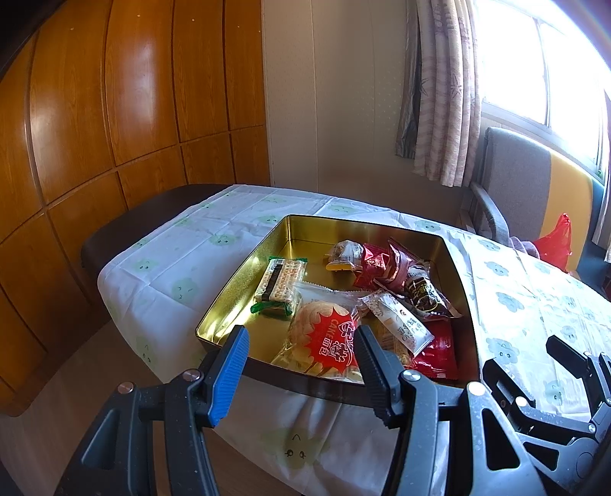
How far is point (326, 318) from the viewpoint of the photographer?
0.710ft

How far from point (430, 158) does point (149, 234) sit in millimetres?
1193

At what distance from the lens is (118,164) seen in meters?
0.75

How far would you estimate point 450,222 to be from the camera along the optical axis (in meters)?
1.26

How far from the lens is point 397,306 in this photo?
24.2cm

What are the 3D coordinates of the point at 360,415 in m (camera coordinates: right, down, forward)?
(0.057, 0.142, 0.185)

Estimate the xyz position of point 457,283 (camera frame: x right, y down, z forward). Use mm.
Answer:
(204, 22, 255)

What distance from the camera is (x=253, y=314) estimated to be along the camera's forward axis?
29.1 cm

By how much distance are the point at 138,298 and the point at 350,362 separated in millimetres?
342

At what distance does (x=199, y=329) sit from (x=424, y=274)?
27.8cm

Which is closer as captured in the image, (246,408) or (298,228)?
(246,408)

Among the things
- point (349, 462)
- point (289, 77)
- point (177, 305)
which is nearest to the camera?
point (349, 462)

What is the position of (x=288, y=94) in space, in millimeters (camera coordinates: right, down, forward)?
(-84, -1221, 1336)

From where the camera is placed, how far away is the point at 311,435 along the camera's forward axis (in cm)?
17.6

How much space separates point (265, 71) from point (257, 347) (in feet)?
6.11

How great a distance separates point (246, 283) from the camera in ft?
1.03

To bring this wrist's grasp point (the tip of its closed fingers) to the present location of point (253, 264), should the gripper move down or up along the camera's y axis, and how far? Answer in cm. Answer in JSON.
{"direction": "up", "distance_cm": 3.8}

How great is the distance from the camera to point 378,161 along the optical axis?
52.09 inches

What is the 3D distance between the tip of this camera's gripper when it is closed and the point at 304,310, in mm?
102

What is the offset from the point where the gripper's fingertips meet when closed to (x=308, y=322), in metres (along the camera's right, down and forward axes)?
(0.008, 0.019, 0.088)

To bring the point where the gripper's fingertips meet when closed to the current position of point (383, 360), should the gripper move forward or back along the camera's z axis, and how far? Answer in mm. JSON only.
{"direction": "back", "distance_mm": 48}

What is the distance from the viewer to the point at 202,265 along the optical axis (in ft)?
1.28

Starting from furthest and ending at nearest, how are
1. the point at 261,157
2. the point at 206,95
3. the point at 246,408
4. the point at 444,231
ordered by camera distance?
1. the point at 261,157
2. the point at 206,95
3. the point at 444,231
4. the point at 246,408

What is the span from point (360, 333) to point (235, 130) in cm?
160.0

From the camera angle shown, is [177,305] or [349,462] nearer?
[349,462]

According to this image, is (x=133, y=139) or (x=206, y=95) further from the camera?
(x=206, y=95)

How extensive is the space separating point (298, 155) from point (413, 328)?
5.377ft
